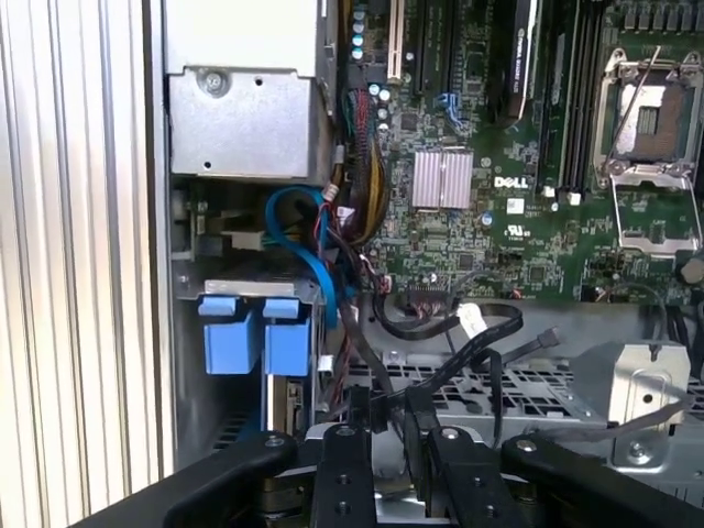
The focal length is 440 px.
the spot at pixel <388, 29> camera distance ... 12.4 inches
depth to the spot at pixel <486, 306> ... 14.0 inches
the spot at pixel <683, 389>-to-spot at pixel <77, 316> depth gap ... 4.1 inches
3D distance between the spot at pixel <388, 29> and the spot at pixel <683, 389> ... 12.4 inches
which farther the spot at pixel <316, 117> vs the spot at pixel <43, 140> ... the spot at pixel <43, 140>
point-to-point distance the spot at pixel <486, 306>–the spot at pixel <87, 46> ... 15.1 inches
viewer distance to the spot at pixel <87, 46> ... 13.5 inches
